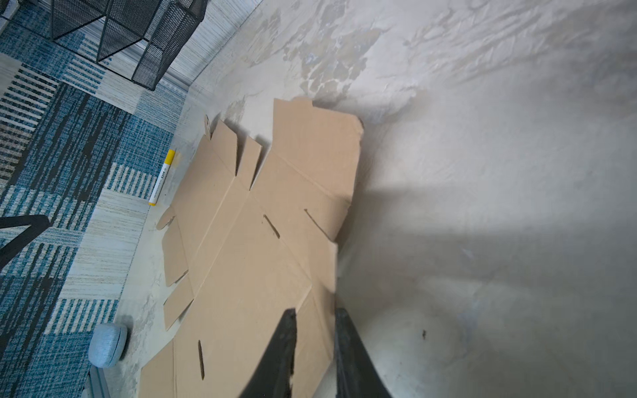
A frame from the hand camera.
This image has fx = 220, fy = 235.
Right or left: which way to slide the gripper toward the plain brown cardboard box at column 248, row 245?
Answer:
left
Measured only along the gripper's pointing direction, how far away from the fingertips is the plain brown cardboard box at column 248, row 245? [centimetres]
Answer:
12.4 centimetres
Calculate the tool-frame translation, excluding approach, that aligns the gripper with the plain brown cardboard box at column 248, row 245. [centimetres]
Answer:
left: 7.0 centimetres, then down: 5.8 centimetres
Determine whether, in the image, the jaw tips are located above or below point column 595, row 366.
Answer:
above
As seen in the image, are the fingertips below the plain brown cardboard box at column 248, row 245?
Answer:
yes
